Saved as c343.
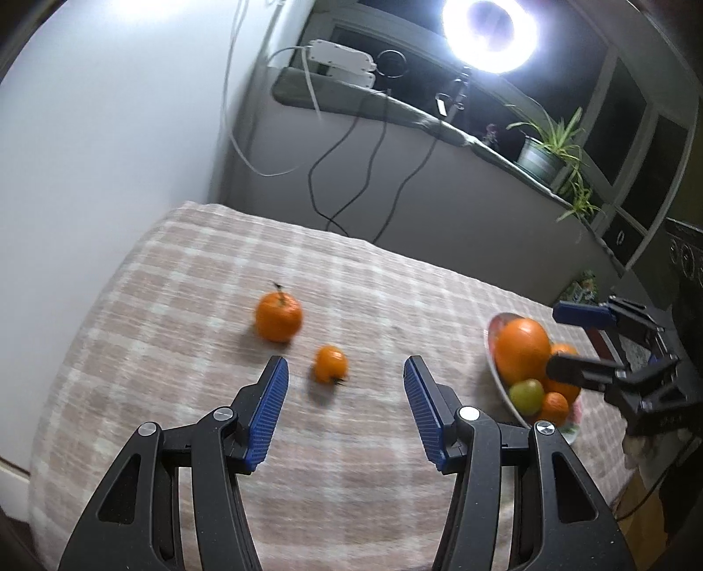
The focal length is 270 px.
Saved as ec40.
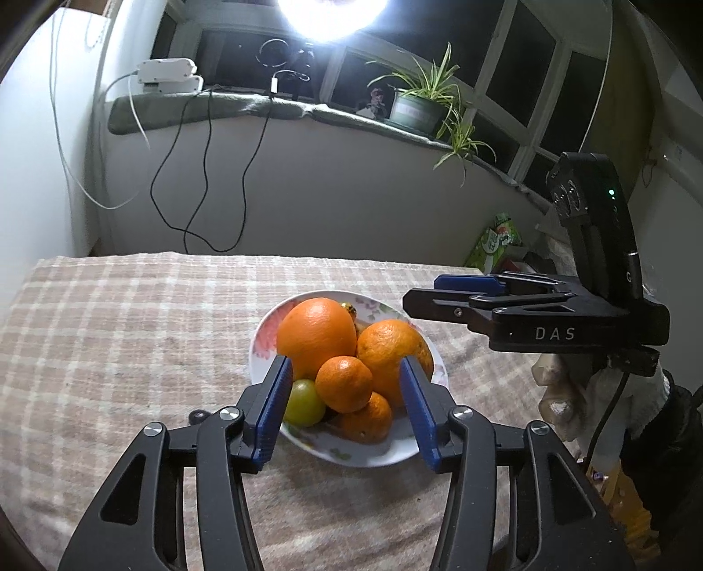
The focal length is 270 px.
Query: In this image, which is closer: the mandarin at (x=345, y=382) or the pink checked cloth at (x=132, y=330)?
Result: The closer one is the mandarin.
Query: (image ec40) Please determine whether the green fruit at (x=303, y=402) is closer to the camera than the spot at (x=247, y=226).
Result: yes
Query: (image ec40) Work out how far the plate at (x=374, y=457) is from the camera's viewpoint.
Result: I'd say 6.4 inches.
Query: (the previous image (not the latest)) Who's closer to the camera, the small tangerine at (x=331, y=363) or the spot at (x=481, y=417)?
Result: The spot at (x=481, y=417) is closer.
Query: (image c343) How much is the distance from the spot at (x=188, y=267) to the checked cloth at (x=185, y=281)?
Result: The distance is about 0.7 inches.
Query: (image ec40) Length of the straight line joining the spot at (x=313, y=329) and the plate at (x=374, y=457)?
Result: Looks like 4.0 inches.
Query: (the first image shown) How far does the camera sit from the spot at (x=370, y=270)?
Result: Looks like 12.0 inches.
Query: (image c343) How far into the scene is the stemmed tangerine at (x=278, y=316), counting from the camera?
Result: It's 7.3 inches away.
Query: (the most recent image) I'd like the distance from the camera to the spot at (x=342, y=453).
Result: 6.3 inches.
